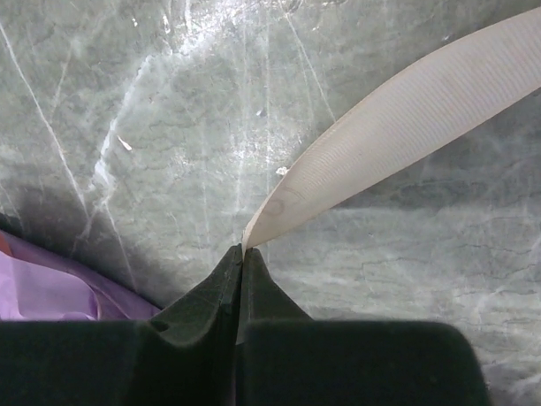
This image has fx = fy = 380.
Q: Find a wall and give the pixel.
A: Wall not found.
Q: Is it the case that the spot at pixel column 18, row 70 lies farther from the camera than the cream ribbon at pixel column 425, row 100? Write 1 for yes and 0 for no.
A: 1
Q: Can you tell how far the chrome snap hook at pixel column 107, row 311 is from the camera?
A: Not in the image.
